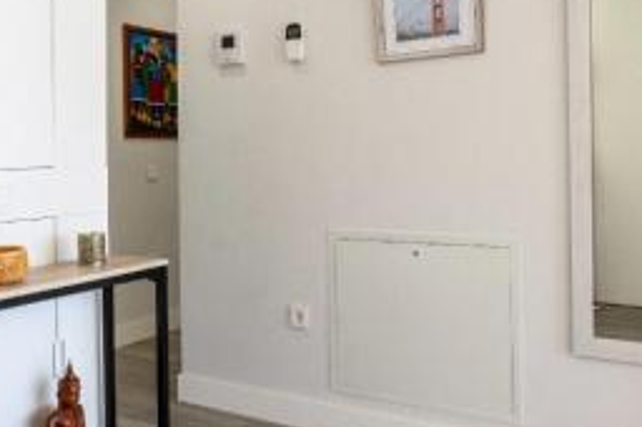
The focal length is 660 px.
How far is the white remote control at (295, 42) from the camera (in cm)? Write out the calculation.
Edges: (292, 22), (296, 63)
Actual size across the line of sight: about 16.7 cm
Apparent size = sqrt((296 - 292)^2 + (63 - 22)^2) = 41 px
Distance from the camera = focal length * actual size / apparent size = 660 * 16.7 / 41 = 268.8 cm
